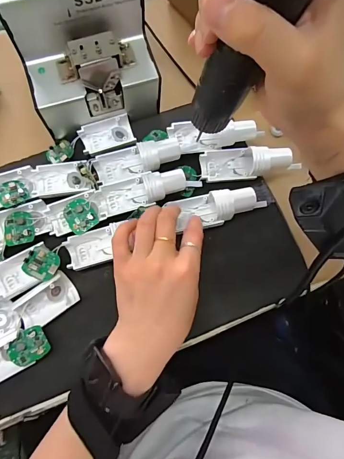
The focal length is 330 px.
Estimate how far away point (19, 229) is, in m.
0.32
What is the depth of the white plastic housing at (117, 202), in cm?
33.8
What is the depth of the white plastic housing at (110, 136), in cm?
36.4
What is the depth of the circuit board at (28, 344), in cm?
30.5
